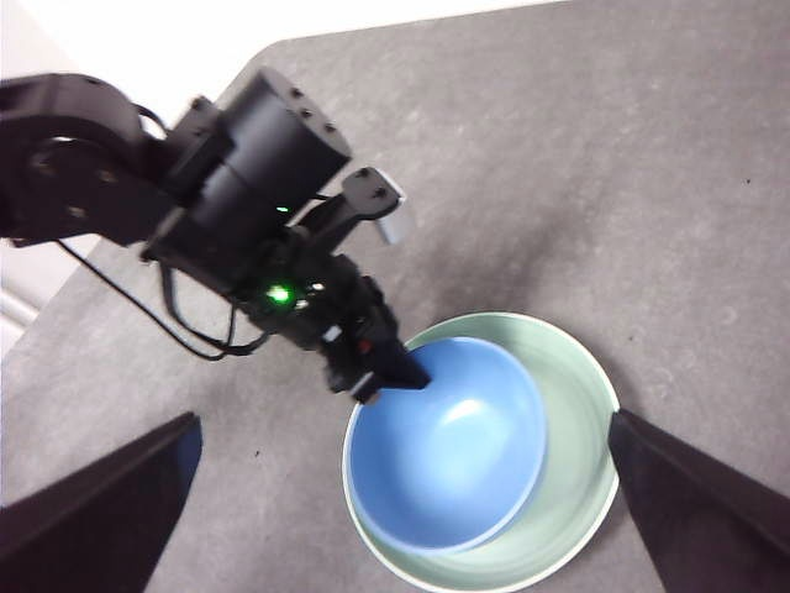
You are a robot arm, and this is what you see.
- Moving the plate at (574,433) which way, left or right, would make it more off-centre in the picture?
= right
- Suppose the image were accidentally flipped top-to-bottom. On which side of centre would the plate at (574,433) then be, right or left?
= right
